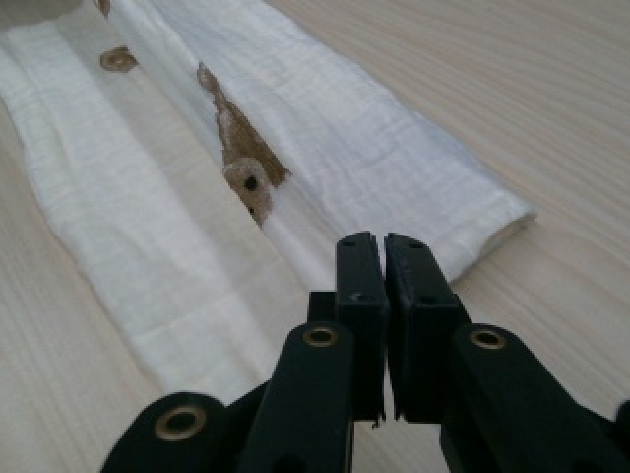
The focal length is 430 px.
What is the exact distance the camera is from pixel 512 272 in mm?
164

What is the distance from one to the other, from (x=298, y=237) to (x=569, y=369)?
0.109 metres

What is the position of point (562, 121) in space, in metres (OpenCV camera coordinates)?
(0.127, -0.059, 0.212)

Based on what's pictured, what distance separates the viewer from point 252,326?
0.511 ft

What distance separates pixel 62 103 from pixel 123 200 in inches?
3.23

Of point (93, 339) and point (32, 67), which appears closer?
point (93, 339)

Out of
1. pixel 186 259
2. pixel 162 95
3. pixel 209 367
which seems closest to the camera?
pixel 209 367

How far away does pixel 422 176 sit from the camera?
188 mm

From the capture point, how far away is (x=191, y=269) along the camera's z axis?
17.0cm

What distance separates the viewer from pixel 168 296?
164 millimetres

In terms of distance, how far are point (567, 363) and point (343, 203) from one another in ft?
0.336

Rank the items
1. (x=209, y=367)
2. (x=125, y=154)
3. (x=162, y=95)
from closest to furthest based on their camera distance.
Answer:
1. (x=209, y=367)
2. (x=125, y=154)
3. (x=162, y=95)

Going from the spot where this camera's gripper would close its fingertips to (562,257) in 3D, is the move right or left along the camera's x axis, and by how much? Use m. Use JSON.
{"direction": "right", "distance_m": 0.085}

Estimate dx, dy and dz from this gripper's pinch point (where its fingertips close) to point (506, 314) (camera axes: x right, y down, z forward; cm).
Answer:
(5.6, 2.2, 4.2)

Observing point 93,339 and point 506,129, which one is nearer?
point 93,339

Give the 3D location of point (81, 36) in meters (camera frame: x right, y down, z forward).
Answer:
(-0.141, -0.121, 0.265)

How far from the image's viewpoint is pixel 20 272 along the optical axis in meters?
0.172

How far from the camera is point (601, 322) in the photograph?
0.151 metres

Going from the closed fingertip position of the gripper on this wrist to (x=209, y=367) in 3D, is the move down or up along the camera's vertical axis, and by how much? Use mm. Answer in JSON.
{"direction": "down", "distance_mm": 38}

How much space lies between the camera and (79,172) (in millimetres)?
201

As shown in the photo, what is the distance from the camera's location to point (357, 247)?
0.099 m

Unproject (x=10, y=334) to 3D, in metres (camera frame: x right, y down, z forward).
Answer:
(-0.109, 0.035, 0.158)

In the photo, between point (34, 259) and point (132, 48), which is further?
point (132, 48)

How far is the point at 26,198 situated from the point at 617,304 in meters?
0.247

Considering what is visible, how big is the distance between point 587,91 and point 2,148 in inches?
11.83

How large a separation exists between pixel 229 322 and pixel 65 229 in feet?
0.278

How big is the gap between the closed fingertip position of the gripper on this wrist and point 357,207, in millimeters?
72
